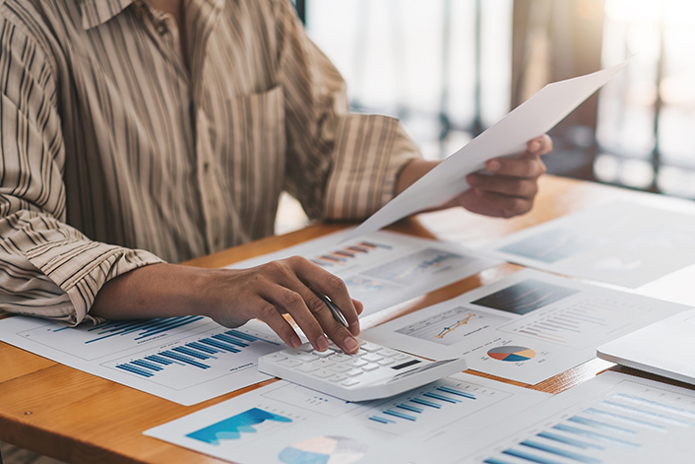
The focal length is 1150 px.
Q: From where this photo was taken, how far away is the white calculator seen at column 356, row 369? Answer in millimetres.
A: 1045 millimetres
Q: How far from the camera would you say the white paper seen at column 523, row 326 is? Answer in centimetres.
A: 117.2 centimetres
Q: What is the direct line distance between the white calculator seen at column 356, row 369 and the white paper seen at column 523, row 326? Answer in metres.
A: 0.215 metres
